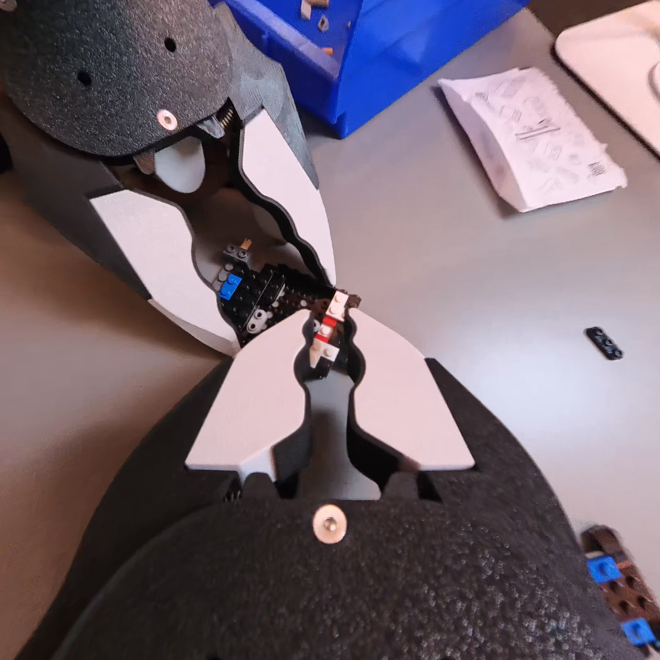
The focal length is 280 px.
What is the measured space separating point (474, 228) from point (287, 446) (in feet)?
0.659

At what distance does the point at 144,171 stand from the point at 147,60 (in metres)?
0.034

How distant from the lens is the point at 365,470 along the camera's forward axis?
0.075 metres

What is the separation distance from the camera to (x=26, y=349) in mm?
160

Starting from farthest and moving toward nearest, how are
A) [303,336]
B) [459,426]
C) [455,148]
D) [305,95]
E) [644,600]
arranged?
[455,148] > [305,95] > [644,600] > [303,336] > [459,426]

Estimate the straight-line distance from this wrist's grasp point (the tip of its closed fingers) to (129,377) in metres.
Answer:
0.121

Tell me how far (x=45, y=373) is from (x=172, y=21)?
0.180 m

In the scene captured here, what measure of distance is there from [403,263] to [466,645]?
177 mm

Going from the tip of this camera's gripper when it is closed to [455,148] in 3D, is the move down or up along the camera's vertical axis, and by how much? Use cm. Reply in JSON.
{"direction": "up", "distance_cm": 13.5}

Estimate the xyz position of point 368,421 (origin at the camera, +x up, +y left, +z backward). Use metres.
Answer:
(-0.024, -0.010, -0.073)

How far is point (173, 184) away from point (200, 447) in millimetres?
126

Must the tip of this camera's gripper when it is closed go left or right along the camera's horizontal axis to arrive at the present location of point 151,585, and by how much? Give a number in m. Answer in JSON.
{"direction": "left", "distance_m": 0.027}

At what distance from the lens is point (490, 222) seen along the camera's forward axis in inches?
7.88

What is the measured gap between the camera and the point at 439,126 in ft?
0.737

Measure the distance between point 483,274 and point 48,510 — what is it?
11.06 inches

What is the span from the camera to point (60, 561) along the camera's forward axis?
13.3cm

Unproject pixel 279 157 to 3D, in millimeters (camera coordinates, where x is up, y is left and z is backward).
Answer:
(79, 23, -128)

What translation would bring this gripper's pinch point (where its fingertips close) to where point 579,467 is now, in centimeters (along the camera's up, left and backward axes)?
(-8.5, -14.0, -1.1)

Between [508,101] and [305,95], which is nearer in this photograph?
[305,95]

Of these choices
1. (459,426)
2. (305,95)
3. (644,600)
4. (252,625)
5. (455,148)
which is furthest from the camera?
(455,148)

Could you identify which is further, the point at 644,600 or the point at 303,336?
the point at 644,600

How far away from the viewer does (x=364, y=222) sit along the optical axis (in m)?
0.196

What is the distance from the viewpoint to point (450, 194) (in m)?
0.206

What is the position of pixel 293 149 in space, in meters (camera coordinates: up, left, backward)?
(0.085, 0.017, -0.130)

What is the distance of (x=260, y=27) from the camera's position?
174 mm

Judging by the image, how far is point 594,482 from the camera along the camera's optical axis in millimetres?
154

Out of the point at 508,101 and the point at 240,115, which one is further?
the point at 508,101
